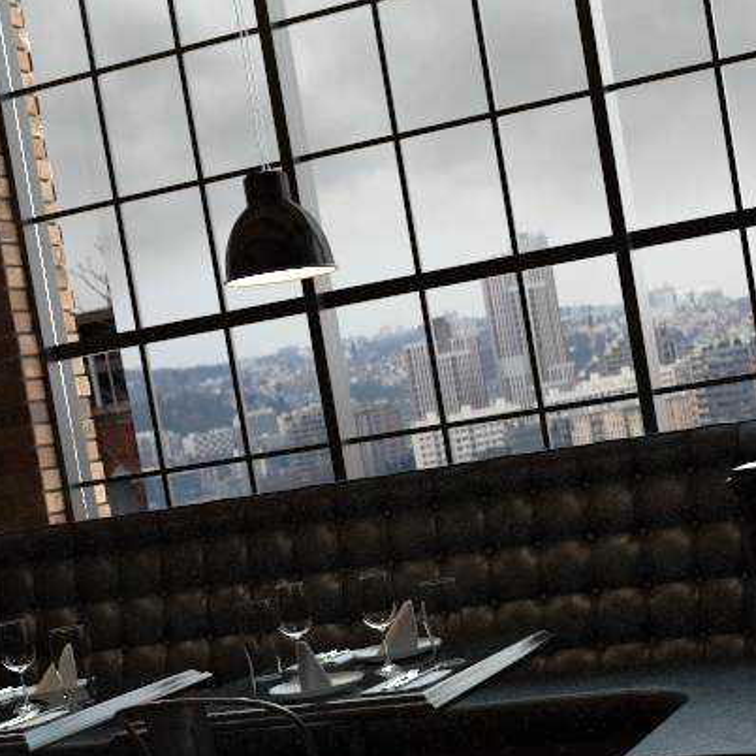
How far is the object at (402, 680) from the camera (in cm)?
396.6
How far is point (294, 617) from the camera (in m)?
4.28
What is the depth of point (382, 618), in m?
4.16
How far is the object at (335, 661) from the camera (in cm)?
455.5
